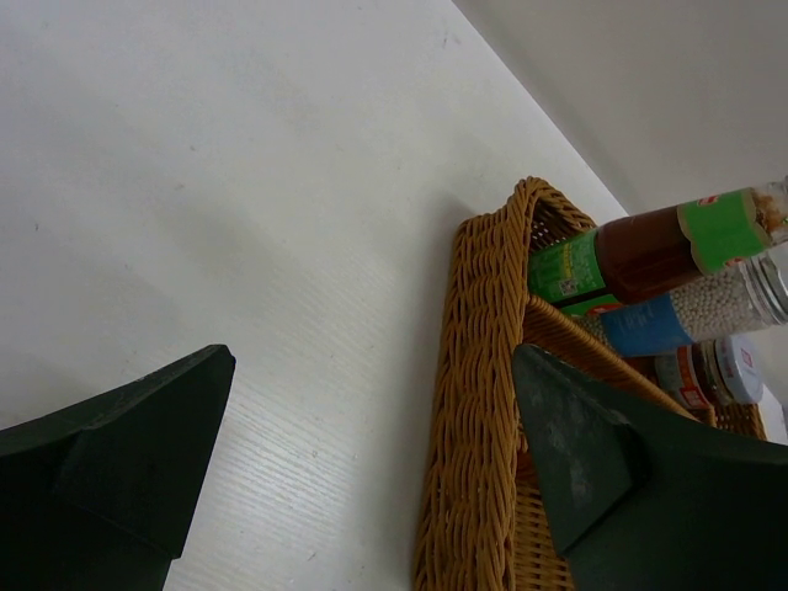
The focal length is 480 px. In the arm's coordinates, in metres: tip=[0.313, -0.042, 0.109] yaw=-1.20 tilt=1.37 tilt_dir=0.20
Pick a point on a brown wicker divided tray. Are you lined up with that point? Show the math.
Brown wicker divided tray: pixel (483, 538)
Where the gripper would land if it went straight down: (239, 407)
Offset right in the picture: about 0.100 m
Offset up in the picture: about -0.055 m
Picture right, in the arm's axes = (cos(yaw), sin(yaw)) = (cos(-1.20), sin(-1.20)) = (0.362, -0.932)
Picture up, in the arm's axes = (-sin(yaw), cos(yaw)) = (0.932, 0.362)
Move = offset right * picture right + offset up * picture up = 0.100 * (0.362, -0.932) + (-0.055) * (0.932, 0.362) = (-0.015, -0.113) m
New position = tip + move = (0.313, -0.042) + (-0.015, -0.113) = (0.298, -0.155) m
Distance to move = sqrt((-0.015)^2 + (-0.113)^2) = 0.114 m
Lined up (within 0.02 m)? 0.114 >= 0.02, so no
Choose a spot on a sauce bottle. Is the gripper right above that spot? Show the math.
Sauce bottle: pixel (633, 259)
Where the gripper would land if it went straight down: (239, 407)
Offset right in the picture: about 0.171 m
Offset up in the picture: about 0.086 m
Picture right, in the arm's axes = (cos(yaw), sin(yaw)) = (cos(-1.20), sin(-1.20)) = (0.362, -0.932)
Picture up, in the arm's axes = (-sin(yaw), cos(yaw)) = (0.932, 0.362)
Move = offset right * picture right + offset up * picture up = 0.171 * (0.362, -0.932) + 0.086 * (0.932, 0.362) = (0.142, -0.128) m
New position = tip + move = (0.313, -0.042) + (0.142, -0.128) = (0.455, -0.170) m
Distance to move = sqrt(0.142^2 + (-0.128)^2) = 0.191 m
Lined up (within 0.02 m)? 0.191 >= 0.02, so no
